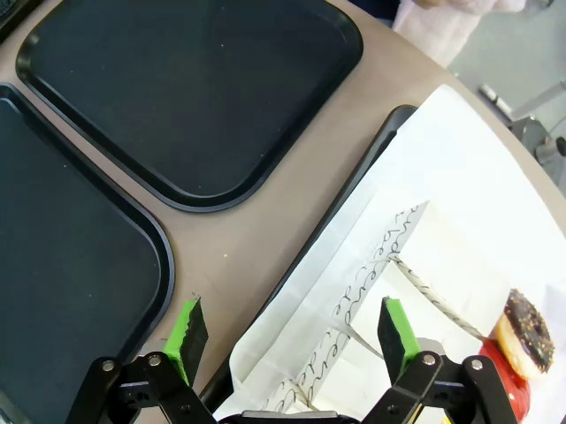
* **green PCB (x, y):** Not visible
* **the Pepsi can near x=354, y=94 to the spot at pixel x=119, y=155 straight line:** No Pepsi can in this image
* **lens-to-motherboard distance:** Motherboard not visible
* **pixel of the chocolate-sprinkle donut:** x=522, y=330
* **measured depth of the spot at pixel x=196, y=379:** 9.0 in
